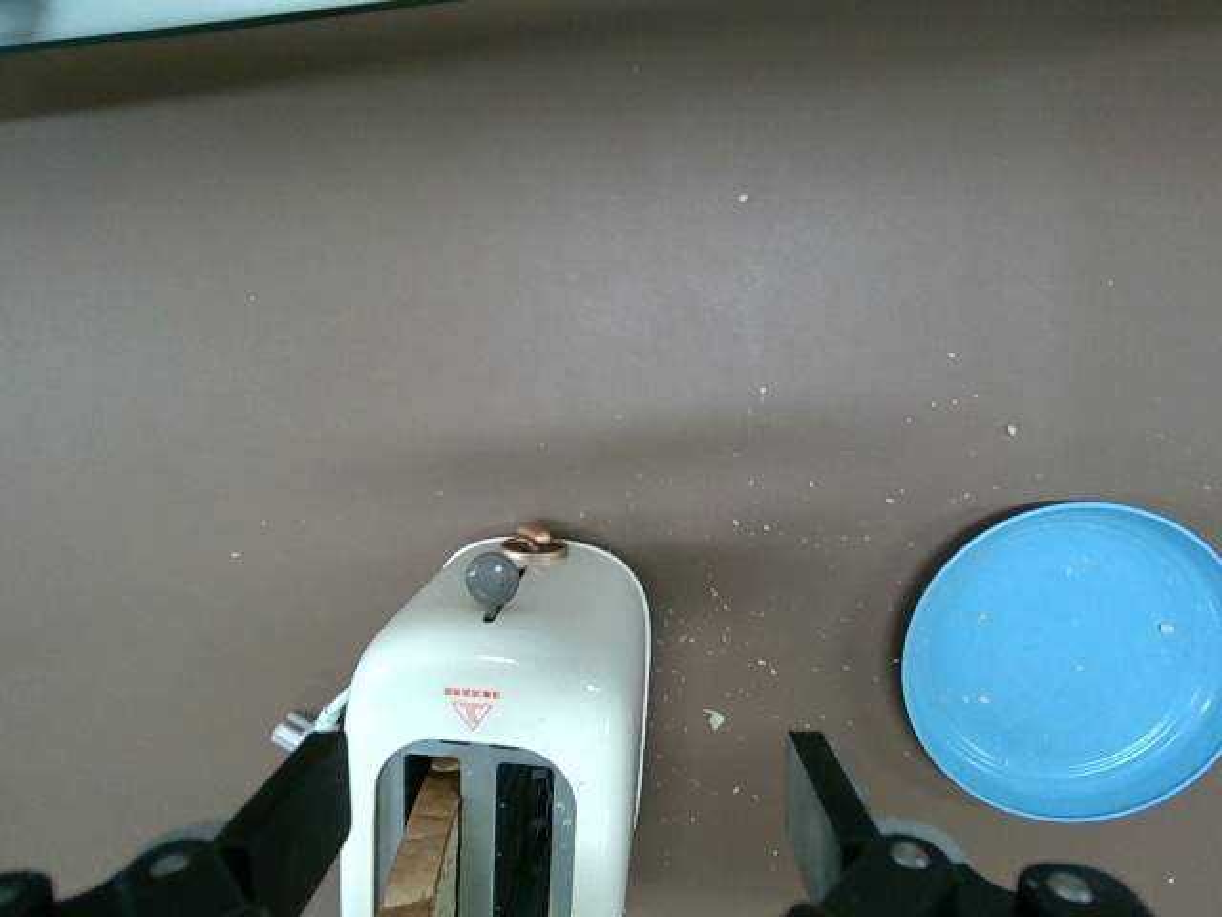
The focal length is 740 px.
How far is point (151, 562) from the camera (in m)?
0.49
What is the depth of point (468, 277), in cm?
44.7
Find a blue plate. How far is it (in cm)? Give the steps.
Position in the image: (1062, 648)
Opposite edges: (1061, 505), (1061, 820)
Apparent span = 820 − 505 = 315 px
Actual span ≈ 19.6 cm
Depth = focal length × actual span / apparent span = 740 × 19.6 / 315 = 46.0 cm
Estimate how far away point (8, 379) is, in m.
0.48
